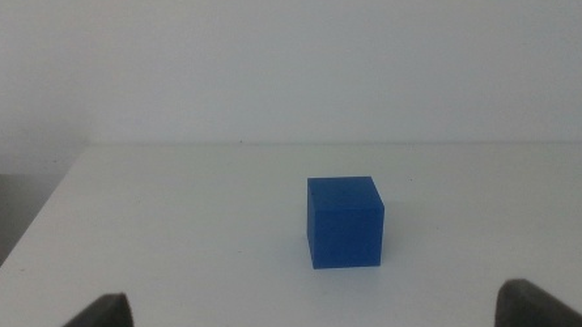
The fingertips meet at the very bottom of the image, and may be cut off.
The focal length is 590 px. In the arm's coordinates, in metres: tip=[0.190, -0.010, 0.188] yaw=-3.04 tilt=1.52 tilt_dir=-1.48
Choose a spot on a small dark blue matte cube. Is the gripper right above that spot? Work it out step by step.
Small dark blue matte cube: at (345, 221)
Spot straight below the gripper: below the picture
Gap right in the picture: about 0.030 m
Gap up in the picture: about 0.269 m
Picture right, in the arm's axes = (cos(yaw), sin(yaw)) = (cos(-3.04), sin(-3.04)) = (-0.995, -0.101)
Picture up, in the arm's axes = (-sin(yaw), cos(yaw)) = (0.101, -0.995)
Move = gap right * picture right + gap up * picture up = 0.030 * (-0.995, -0.101) + 0.269 * (0.101, -0.995) = (-0.003, -0.271) m
Target = tip + move = (0.190, -0.010) + (-0.003, -0.271) = (0.187, -0.281) m
Distance to move = sqrt((-0.003)^2 + (-0.271)^2) = 0.271 m
Lined up (within 0.02 m)? 0.271 >= 0.02, so no
